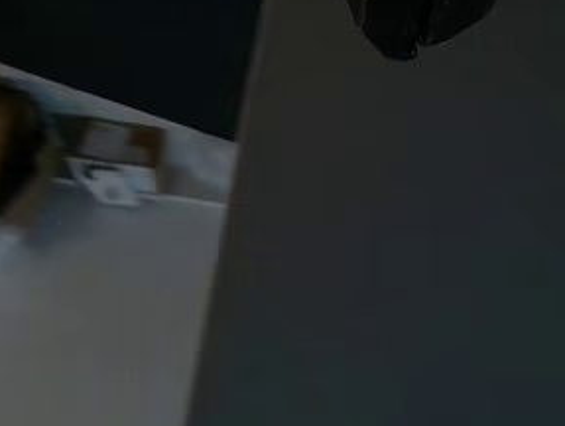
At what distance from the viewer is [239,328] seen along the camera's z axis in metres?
0.245

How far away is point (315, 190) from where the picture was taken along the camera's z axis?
0.265m

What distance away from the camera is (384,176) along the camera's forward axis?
268 mm

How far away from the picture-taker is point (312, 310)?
24.9cm

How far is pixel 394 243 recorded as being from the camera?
26.0 centimetres

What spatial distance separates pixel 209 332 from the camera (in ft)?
0.800

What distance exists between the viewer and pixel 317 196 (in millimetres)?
264

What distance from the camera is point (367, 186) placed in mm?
266
